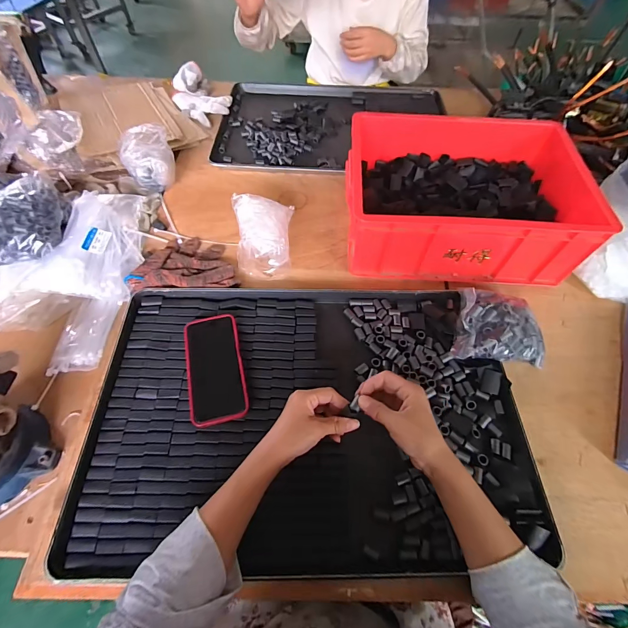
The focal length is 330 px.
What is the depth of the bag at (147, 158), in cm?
72.0
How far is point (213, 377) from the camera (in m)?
0.486
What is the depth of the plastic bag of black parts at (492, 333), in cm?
53.2
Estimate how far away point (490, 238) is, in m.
0.572
